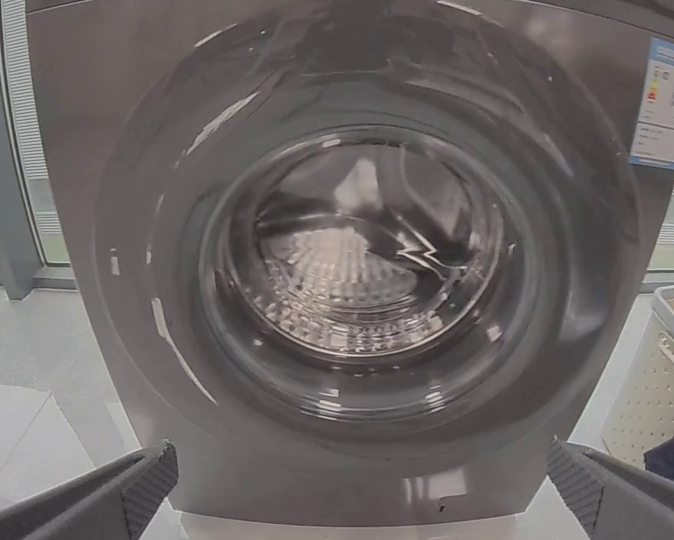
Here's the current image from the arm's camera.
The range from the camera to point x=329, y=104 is 11.0 inches.
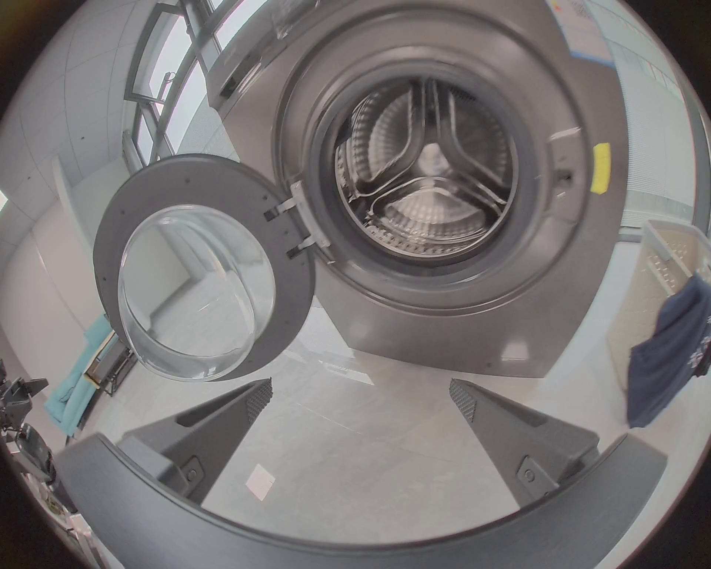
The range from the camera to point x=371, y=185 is 21.4 inches.
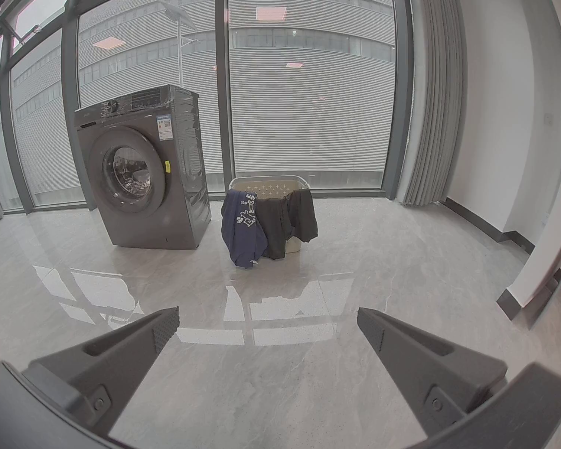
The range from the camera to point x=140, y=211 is 33.9 inches.
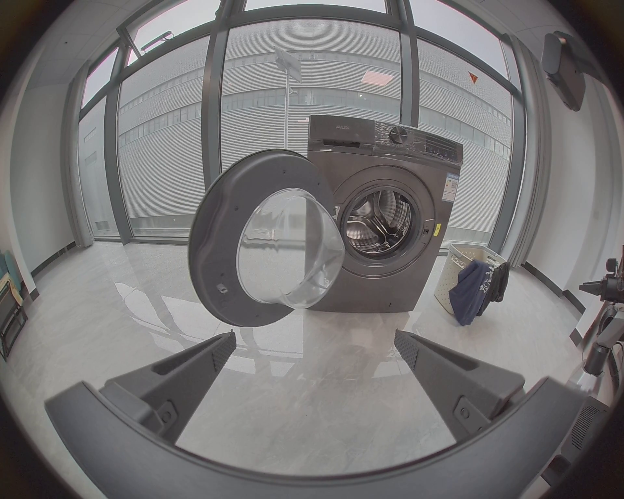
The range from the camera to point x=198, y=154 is 44.3 inches.
